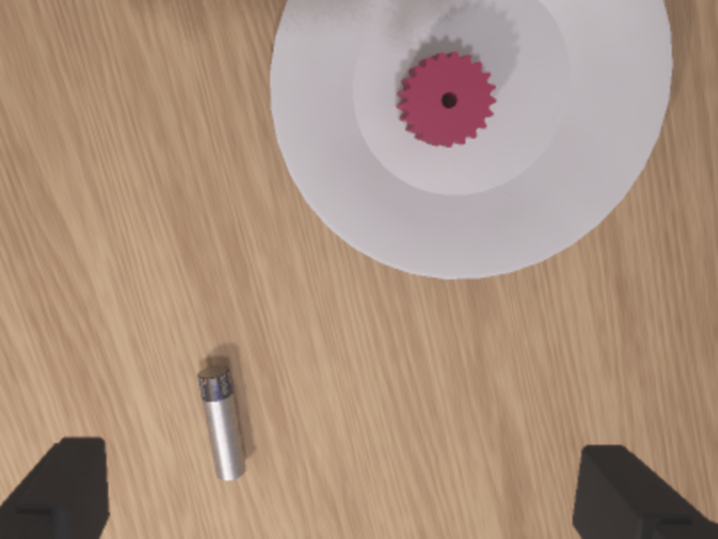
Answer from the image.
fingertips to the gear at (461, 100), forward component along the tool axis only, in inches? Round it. Still 9 inches.
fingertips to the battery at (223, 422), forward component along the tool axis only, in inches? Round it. Still 9 inches.
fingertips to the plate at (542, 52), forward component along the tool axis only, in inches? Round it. Still 10 inches.
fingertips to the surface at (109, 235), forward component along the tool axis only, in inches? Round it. Still 10 inches.
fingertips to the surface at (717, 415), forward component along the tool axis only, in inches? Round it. Still 10 inches.
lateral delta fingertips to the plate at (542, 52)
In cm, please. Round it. Best guess: 12 centimetres right.
